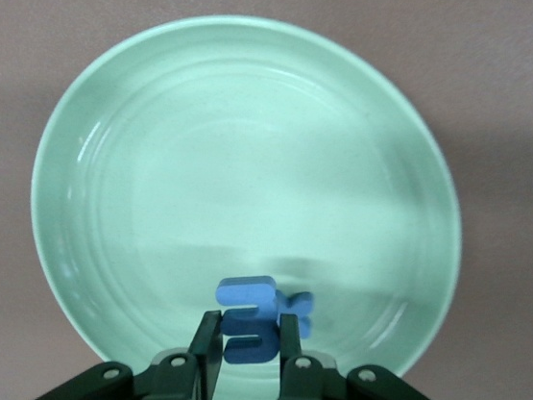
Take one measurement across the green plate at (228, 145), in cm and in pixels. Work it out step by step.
Real span: about 19.0 cm
Opposite edges: (32, 191), (455, 197)
Span in pixels = sqrt((455 - 32)^2 + (197 - 191)^2) = 423 px
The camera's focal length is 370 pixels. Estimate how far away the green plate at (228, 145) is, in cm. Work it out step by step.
Distance = focal length * real span / span in pixels = 370 * 19.0 / 423 = 16.6 cm
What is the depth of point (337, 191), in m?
0.18
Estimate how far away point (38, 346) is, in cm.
24.4
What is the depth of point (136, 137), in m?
0.18
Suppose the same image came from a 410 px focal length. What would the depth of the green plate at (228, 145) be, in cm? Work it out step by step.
Distance = focal length * real span / span in pixels = 410 * 19.0 / 423 = 18.4 cm
